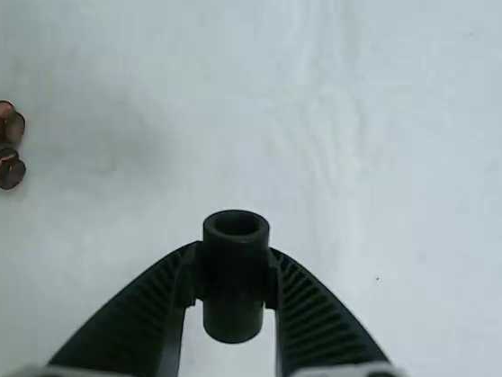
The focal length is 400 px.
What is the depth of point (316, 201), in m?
0.200
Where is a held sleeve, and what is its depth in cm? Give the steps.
Location: (236, 285)
Opposite edges: (234, 343), (237, 210)
Size in pixels = sqrt((237 - 234)**2 + (343 - 210)**2) = 133 px
True size ~ 4.3 cm
Distance from the camera = focal length * true size / size in pixels = 400 * 4.3 / 133 = 12.9 cm
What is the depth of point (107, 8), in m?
0.184
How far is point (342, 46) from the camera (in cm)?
18.5
